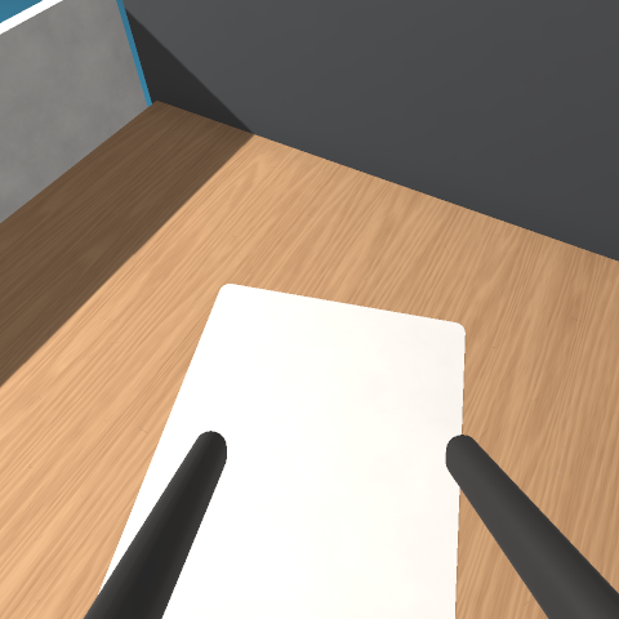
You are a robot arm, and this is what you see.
### need to line up on the spot at (368, 472), how much each way
Report lengths in centimeters.
right 4 / down 11

### Vertical offset of the spot at (139, 455) w.r.t. gripper axis, gripper frame. Report lengths in centimeters.
down 10

### Report the distance the spot at (139, 455) lies ahead of the fingertips along the gripper's heading. Report lengths in centimeters.
23

### How far does the hand have to reach forward to get level with the spot at (368, 472), in centimeters?
22

### how far left or right do the fingers have to go to be in line with the spot at (139, 455)
Report lengths in centimeters.
left 15

